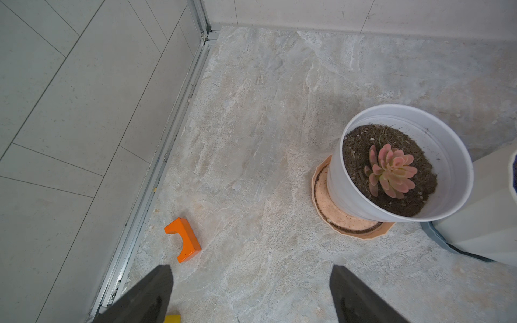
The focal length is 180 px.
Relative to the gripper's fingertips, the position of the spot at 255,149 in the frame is higher.
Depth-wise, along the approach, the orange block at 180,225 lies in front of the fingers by 0.158 m.
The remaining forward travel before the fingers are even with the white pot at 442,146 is 0.137 m.
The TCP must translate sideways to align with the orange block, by 0.113 m to the left.
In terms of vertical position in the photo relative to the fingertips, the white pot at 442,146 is further up.
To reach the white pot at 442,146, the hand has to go right.
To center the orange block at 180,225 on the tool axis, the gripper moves 0.113 m to the left and 0.118 m down.
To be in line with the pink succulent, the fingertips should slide 0.169 m to the right.
